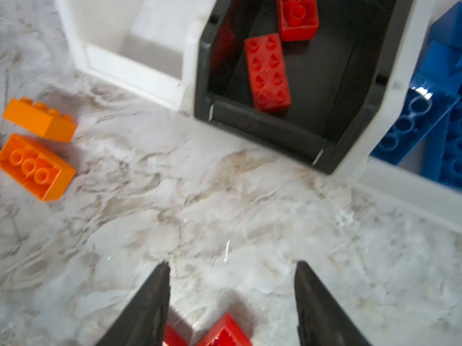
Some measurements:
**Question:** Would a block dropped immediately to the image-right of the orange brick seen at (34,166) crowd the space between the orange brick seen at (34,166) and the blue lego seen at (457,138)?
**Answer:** Yes.

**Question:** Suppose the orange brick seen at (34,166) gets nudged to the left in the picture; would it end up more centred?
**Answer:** No.

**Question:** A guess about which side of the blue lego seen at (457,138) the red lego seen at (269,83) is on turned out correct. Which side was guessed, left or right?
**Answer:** Left.

